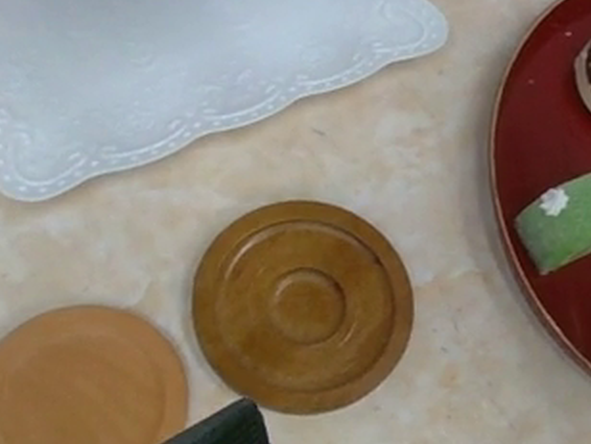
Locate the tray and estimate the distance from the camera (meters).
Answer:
(542, 102), 0.489 meters

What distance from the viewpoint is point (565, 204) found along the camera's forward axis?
0.416 meters

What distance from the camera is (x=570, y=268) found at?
17.78 inches

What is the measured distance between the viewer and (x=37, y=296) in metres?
0.429

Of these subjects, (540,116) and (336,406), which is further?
(540,116)

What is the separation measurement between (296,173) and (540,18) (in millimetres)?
170

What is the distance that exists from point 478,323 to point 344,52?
0.167 metres

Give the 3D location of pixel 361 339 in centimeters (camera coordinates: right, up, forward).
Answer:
(3.4, -5.9, 42.5)

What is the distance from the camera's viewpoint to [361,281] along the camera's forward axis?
0.435 metres

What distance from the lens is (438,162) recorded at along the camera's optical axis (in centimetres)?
47.3

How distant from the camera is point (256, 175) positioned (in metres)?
0.460

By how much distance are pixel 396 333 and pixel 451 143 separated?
0.399 feet

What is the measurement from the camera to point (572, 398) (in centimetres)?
43.0

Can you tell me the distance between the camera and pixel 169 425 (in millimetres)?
405

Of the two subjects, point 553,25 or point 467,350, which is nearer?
point 467,350

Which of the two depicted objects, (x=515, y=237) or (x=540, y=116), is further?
(x=540, y=116)

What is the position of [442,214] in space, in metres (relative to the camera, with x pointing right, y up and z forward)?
(0.082, 0.005, 0.462)

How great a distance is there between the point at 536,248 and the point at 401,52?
0.133 m
